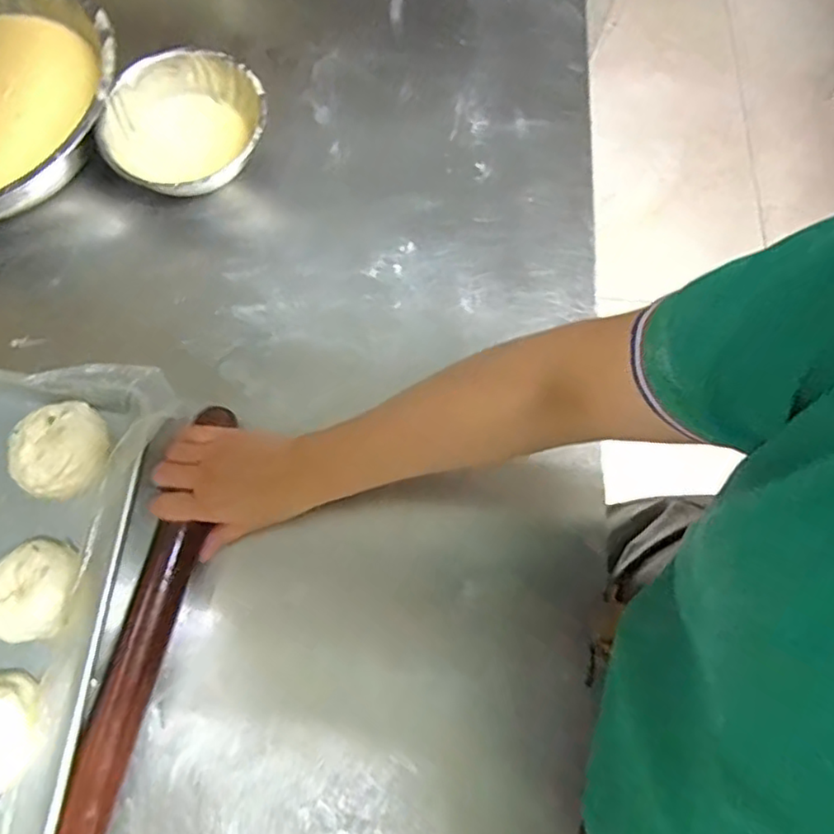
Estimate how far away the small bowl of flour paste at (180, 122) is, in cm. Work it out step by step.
Endpoints: (96, 122), (265, 122)
Actual span ≈ 17.6 cm
Span in pixels = 265 - 96 = 169 px
Focal length ≈ 620 px
Depth = focal length * actual span / span in pixels = 620 * 17.6 / 169 = 64.6 cm
